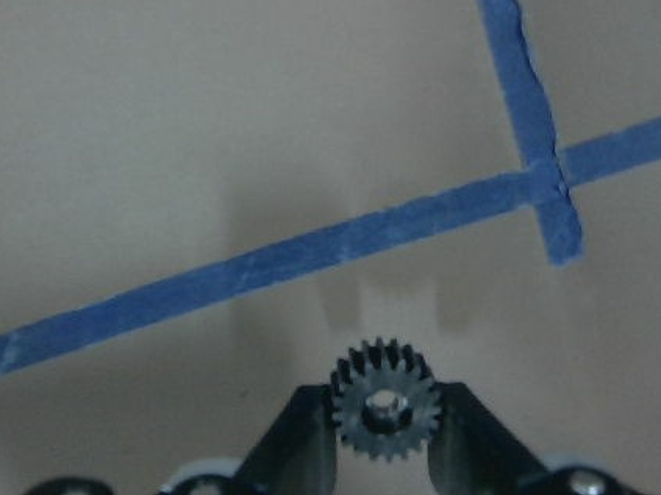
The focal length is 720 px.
[request] Please work out how wide the small black gear is.
[reply] Roughly 2.1 cm.
[request] Estimate the distance from the camera to the small black gear.
[reply] Roughly 14.4 cm.
